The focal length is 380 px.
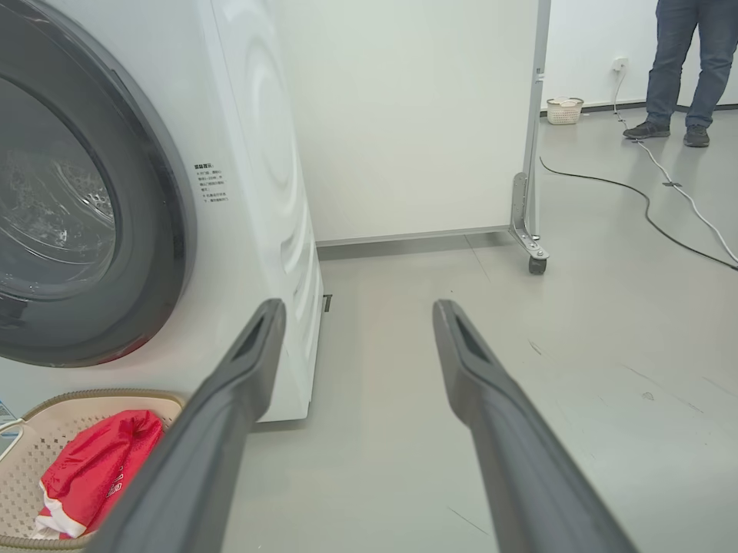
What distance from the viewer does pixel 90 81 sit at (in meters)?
0.313

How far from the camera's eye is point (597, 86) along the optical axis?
87.27 inches

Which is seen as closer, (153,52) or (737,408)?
(153,52)

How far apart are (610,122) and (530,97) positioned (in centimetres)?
162.7

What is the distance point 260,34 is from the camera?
1.659 feet

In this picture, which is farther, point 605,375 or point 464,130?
point 464,130

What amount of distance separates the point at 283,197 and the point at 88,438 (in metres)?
0.438

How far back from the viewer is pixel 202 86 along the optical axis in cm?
35.1

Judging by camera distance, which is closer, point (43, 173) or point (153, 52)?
point (153, 52)

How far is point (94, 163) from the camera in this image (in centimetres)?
36.1

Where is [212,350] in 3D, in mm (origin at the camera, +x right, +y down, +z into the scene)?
(-214, 100, 491)

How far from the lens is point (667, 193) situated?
3.950 ft

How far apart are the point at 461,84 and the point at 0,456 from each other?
1.030 meters

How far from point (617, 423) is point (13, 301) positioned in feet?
2.681

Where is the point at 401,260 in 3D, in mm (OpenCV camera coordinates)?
(84, -43, 1040)

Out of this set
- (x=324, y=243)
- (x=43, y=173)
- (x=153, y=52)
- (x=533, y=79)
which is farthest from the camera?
(x=324, y=243)

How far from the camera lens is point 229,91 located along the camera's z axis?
378mm

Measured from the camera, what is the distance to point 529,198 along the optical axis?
97.3cm

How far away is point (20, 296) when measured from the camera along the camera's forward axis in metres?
0.432

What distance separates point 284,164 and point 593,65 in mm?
2271

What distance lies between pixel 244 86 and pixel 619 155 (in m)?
1.665

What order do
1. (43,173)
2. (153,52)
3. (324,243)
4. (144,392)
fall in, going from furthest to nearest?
(324,243)
(144,392)
(43,173)
(153,52)

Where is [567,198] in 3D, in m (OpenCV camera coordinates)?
(0.634, -0.249, 1.270)
